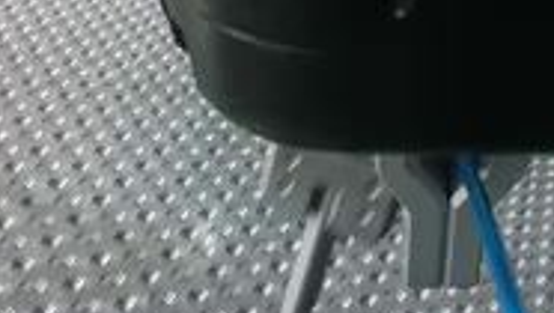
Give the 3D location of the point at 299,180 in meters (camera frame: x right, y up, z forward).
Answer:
(0.005, -0.005, 0.205)

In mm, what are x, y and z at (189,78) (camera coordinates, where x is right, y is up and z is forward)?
(-50, 44, 533)

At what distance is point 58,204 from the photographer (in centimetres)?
38.4

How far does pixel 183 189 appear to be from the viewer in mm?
420

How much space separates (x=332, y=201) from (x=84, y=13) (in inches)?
16.22

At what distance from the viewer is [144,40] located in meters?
0.570

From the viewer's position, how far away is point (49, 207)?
38.0 centimetres

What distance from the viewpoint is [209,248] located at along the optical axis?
0.380 metres

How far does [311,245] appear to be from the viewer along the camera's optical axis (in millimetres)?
216

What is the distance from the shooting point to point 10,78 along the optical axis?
47.5 cm

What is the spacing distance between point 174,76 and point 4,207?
0.179m

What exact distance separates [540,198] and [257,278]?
0.214m

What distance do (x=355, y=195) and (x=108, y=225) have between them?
19.6 centimetres

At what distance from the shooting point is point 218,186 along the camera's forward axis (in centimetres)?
42.9

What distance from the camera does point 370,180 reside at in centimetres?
20.2

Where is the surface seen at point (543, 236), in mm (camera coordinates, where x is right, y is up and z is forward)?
(140, -42, 464)
